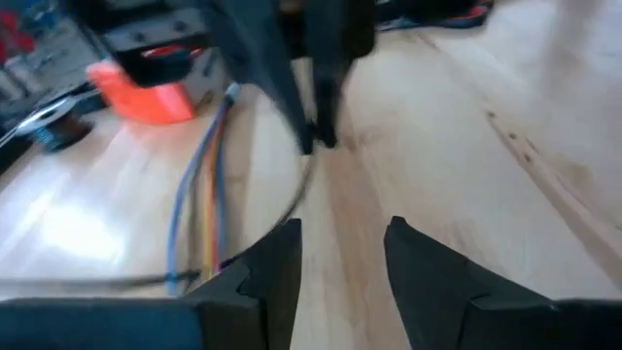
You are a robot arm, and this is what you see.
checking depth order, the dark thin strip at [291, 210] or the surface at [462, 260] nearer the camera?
The surface at [462, 260].
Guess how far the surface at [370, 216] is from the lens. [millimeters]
About 184 millimeters.
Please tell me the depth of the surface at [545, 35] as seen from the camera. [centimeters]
About 28.2 centimeters.
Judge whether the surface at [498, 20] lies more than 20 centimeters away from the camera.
Yes.
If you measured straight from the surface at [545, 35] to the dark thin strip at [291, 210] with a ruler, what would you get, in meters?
About 0.282 meters.
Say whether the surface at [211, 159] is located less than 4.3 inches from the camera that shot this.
No.
